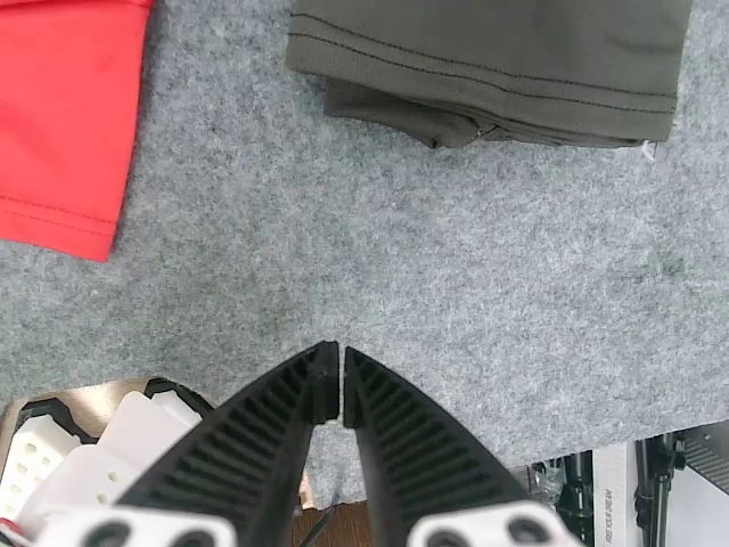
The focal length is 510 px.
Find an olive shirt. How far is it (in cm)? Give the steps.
Location: (501, 58)
Edge pixels: (313, 74), (678, 74)
Span in the image = 678 - 313 = 365 px
Actual span: about 14.2 cm
Distance from the camera = focal length * actual span / span in the image = 510 * 14.2 / 365 = 19.8 cm
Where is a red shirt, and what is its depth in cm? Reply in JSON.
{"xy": [57, 114], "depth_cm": 20.4}
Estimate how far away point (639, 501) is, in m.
1.060
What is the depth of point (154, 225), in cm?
22.3
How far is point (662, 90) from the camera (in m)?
0.202
